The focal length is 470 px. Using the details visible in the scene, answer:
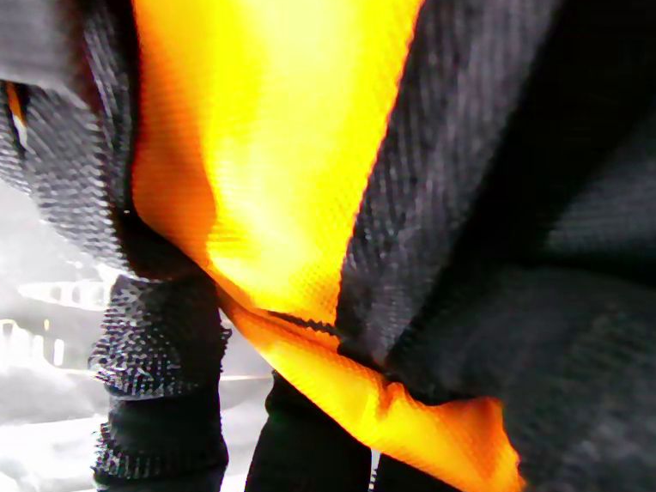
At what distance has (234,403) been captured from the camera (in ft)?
2.08

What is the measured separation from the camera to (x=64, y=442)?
1.982ft

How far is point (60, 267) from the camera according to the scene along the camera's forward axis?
541 mm

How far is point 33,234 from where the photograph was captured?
20.40 inches

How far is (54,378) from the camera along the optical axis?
22.67 inches

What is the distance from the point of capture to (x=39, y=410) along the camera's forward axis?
0.58 meters

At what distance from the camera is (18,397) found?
0.57 metres

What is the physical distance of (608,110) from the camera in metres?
0.05
